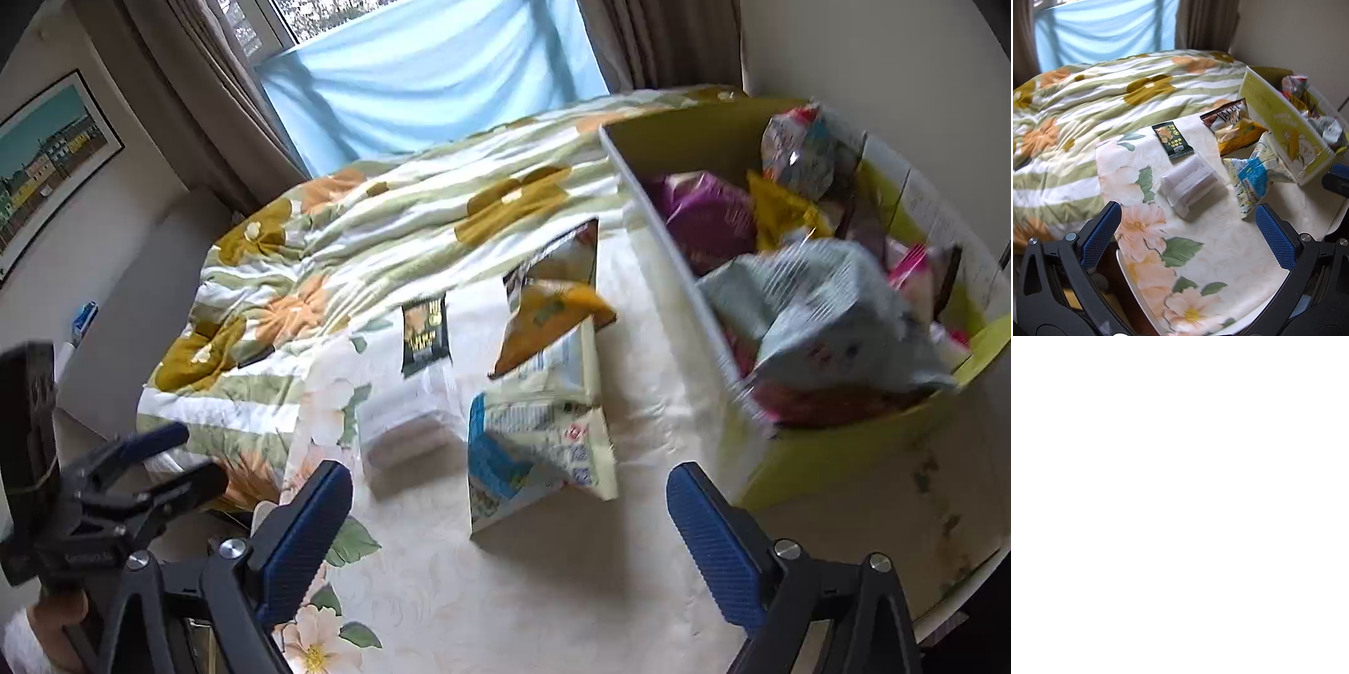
Input: Report the depth value at the spot at pixel column 1176, row 50. Give it in cm. Reply in plain English.
Output: Somewhere near 107.2cm.
Input: What's the depth to the yellow chip bag at column 1237, row 129, in cm? Reply in plain English.
Output: 29.3cm from the camera.
Input: The dark green sachet at column 1172, row 140 and the flowered quilt at column 1060, row 116: which one is nearer to the camera? Reply in plain English.
Output: The dark green sachet is closer.
Input: I wonder if the yellow-green cardboard box at column 1287, row 129 is further away from the camera than the flowered cloth at column 1184, row 248.
Output: yes
Input: Out of the spot at pixel column 1129, row 185 and the spot at pixel column 1104, row 53, which is closer in? Reply in plain English.
Output: The spot at pixel column 1129, row 185, I think.
Input: Which is closest to the camera between the spot at pixel column 1112, row 154 and the spot at pixel column 1074, row 87? Reply in plain English.
Output: Pretty sure it's the spot at pixel column 1112, row 154.
Input: At what distance from the camera does the spot at pixel column 1126, row 103 appear, in cm? Reply in plain English.
Output: Roughly 66.0cm.
